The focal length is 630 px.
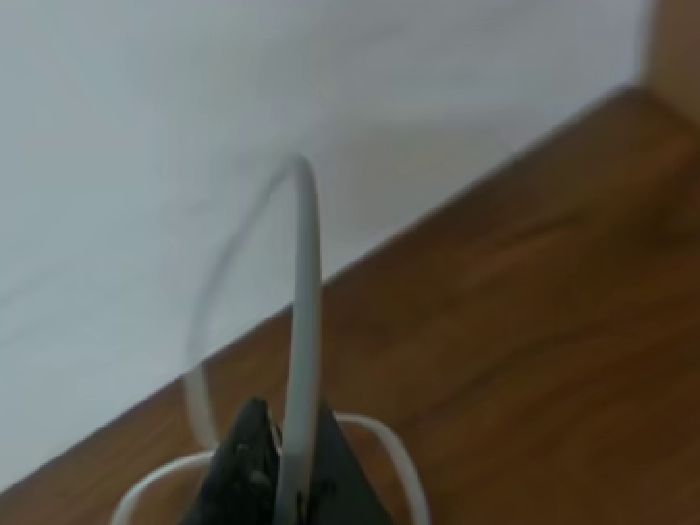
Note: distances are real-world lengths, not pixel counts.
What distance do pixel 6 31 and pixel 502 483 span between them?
0.318 meters

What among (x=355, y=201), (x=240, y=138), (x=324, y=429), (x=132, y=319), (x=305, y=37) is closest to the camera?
(x=324, y=429)

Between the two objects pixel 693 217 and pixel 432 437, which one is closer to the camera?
pixel 432 437

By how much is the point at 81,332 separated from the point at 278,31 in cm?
20.0

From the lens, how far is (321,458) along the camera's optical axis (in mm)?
78

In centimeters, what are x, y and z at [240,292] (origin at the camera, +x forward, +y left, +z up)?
(39.3, 7.1, -1.9)

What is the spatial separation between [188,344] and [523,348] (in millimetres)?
206

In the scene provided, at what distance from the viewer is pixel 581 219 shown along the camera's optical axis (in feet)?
1.337

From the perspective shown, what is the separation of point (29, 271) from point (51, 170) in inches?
2.44

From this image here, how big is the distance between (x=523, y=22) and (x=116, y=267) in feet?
0.848

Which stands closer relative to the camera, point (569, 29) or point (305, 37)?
point (305, 37)

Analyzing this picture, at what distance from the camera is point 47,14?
213 mm

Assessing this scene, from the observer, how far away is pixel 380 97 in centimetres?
33.5

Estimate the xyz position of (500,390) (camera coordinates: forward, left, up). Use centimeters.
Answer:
(37.1, -8.3, -7.2)

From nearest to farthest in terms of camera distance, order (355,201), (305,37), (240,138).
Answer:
(305,37) < (240,138) < (355,201)

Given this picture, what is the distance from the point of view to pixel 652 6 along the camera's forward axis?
15.42 inches

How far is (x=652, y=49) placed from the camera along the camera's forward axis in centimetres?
41.4

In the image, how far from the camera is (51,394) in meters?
0.367

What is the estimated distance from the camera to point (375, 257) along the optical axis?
43.0 cm

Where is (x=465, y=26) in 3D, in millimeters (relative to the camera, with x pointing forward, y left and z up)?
(330, -59, 123)

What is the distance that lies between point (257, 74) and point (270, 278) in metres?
0.154

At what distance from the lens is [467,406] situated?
37.1cm

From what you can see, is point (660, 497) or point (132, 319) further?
point (132, 319)
